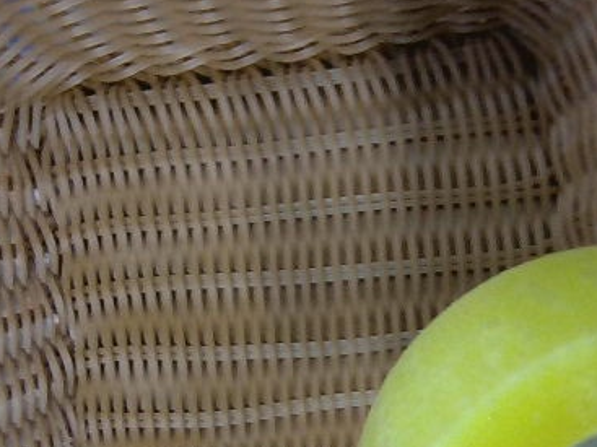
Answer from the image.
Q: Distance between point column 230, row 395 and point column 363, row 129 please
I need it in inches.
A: ~4.2 in
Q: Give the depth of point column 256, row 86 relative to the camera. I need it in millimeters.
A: Somewhere near 269 mm.
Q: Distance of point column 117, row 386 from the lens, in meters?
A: Maybe 0.279 m.
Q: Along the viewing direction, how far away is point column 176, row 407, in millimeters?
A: Its depth is about 275 mm.
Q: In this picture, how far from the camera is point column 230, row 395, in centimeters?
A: It's about 27.2 cm away.
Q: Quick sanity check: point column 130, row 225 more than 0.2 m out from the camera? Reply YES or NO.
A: YES
